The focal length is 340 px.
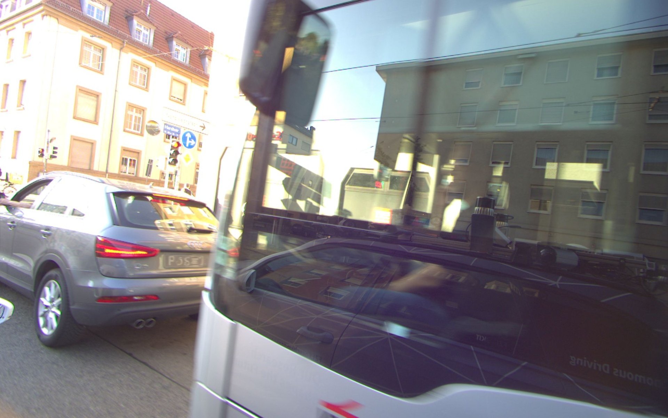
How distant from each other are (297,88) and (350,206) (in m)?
0.54

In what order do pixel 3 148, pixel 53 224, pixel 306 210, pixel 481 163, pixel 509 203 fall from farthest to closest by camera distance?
pixel 3 148 > pixel 53 224 > pixel 306 210 > pixel 481 163 > pixel 509 203

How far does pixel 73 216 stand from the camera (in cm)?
327

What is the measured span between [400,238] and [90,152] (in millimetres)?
29778

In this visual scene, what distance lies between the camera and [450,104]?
1.14 metres

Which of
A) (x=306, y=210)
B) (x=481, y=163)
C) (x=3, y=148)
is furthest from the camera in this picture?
(x=3, y=148)

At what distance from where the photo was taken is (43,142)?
22669mm

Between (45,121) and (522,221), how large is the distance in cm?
2985

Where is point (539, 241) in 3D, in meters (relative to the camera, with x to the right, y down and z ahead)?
(0.60, 0.07, 1.01)

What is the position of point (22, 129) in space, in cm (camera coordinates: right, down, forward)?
(-2113, -574, 2315)

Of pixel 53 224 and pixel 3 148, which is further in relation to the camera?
pixel 3 148

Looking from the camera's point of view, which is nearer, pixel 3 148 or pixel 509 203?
pixel 509 203

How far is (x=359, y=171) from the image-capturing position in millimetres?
1198

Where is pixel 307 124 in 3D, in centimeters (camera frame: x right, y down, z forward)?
(-12, -37, 140)

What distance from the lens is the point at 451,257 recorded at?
10.8 ft

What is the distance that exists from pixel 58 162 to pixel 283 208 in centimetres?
2912

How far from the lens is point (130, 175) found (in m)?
27.8

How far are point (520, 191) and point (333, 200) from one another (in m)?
0.63

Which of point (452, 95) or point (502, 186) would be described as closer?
point (502, 186)

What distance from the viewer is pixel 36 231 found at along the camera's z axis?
3424 mm

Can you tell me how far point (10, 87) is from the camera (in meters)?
24.6

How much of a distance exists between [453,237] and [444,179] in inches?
11.5

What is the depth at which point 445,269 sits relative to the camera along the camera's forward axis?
341 centimetres
